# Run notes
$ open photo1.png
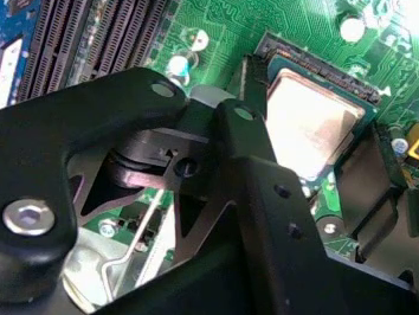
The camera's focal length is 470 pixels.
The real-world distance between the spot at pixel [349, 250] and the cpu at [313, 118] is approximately 2.7 inches.
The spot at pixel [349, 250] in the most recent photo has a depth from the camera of 7.4 inches.
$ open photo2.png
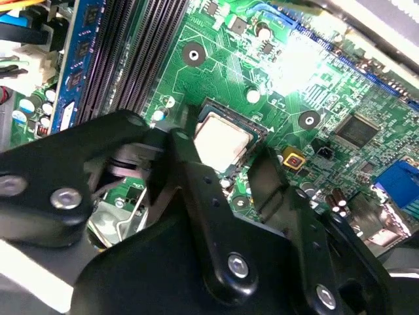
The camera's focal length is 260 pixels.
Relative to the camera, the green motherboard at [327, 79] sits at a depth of 5.4 inches.
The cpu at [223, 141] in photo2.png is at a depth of 6.1 inches.
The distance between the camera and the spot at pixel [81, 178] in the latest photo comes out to 2.8 inches.
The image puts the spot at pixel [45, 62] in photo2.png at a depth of 4.8 inches.
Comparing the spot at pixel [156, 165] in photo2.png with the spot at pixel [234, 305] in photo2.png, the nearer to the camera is the spot at pixel [234, 305] in photo2.png.
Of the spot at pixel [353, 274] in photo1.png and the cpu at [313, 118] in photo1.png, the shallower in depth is the spot at pixel [353, 274] in photo1.png.
